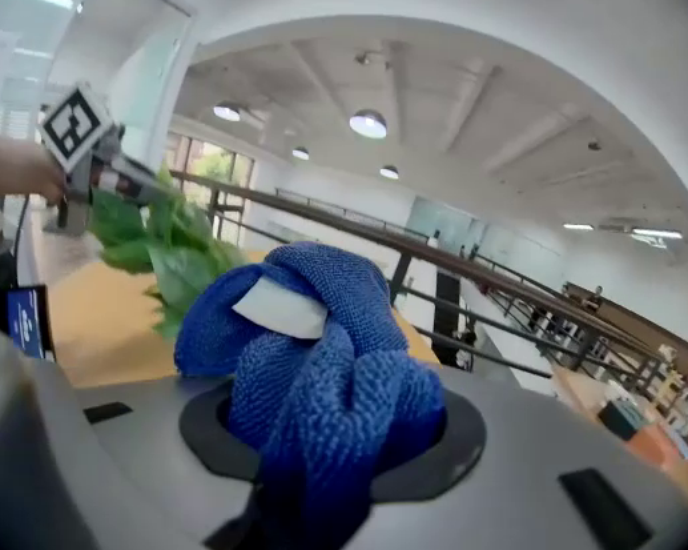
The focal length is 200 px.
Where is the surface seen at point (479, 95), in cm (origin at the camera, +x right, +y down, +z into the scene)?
(241.6, -301.5, 230.3)

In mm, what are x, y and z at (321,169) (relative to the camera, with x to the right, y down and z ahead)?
(-766, -3623, 6329)

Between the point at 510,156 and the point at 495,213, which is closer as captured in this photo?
the point at 510,156

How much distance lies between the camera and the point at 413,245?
89.9 cm

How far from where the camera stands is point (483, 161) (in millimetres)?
4663

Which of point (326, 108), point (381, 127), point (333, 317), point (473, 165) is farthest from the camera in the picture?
point (473, 165)

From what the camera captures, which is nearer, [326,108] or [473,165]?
[326,108]

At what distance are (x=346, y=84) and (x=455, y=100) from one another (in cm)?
226.0

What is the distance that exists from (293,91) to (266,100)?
30.43 inches

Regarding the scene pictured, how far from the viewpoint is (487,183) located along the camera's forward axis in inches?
198.64

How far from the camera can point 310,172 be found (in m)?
6.46

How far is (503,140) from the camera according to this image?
3.26m

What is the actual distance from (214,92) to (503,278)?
5856 mm

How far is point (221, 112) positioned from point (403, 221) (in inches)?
222.68

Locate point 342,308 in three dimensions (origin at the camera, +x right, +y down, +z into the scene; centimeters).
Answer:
(-0.1, 1.5, 9.1)

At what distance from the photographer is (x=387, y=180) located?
19.413ft

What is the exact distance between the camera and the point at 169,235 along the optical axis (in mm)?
189

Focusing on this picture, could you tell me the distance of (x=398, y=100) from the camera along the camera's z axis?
3398mm

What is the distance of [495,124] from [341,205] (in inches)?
195.27

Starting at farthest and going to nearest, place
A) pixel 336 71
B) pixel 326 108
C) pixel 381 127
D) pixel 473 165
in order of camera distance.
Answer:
1. pixel 473 165
2. pixel 326 108
3. pixel 336 71
4. pixel 381 127

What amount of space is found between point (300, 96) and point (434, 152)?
13.595ft

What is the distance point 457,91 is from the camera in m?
2.50

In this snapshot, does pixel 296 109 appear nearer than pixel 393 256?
Yes
